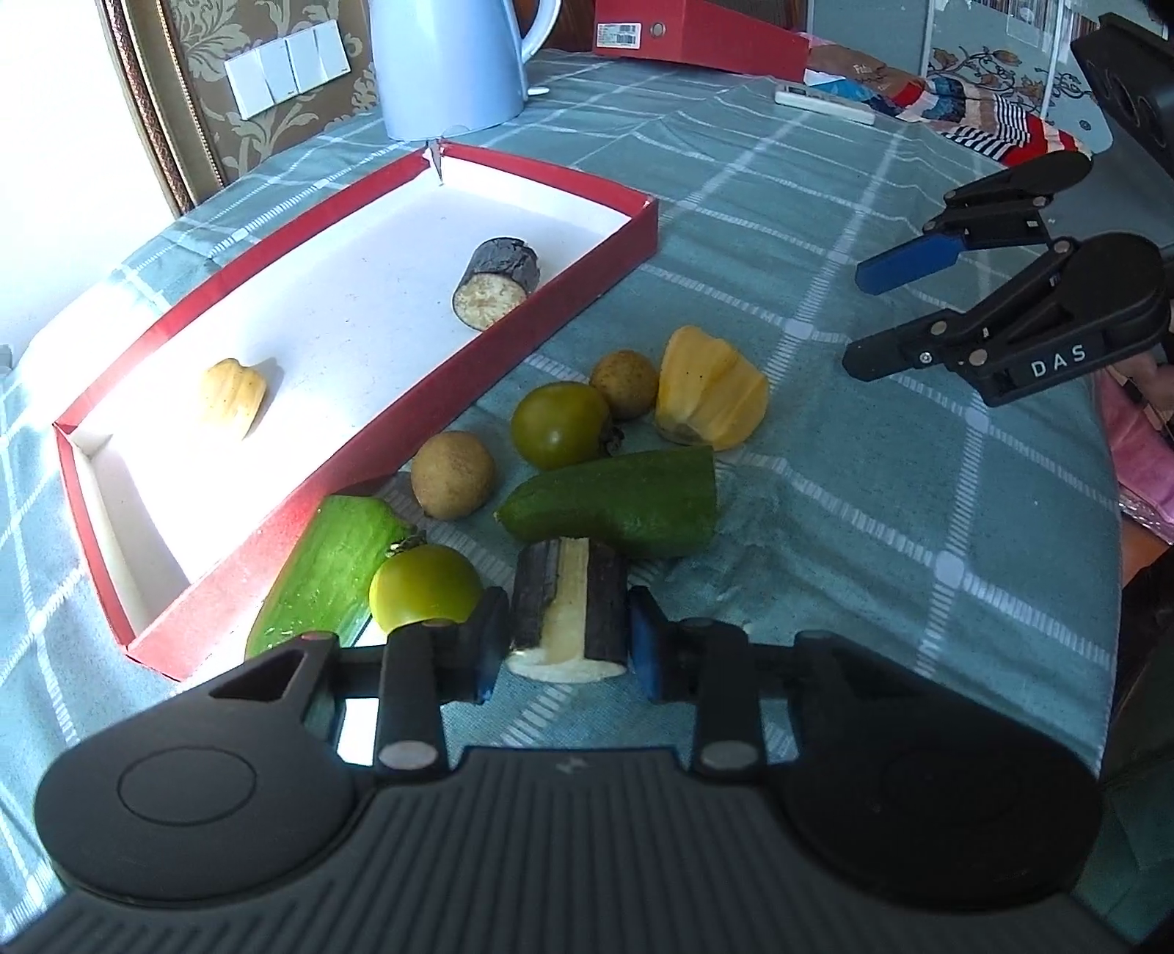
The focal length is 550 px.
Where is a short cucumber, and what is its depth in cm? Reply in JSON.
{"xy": [650, 505], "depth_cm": 16.0}
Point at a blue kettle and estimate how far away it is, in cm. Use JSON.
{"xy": [450, 74], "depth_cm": 41.0}
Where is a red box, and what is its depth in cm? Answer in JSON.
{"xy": [169, 624], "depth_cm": 13.8}
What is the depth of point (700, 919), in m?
0.036
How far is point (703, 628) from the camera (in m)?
0.101
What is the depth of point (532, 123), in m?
0.454
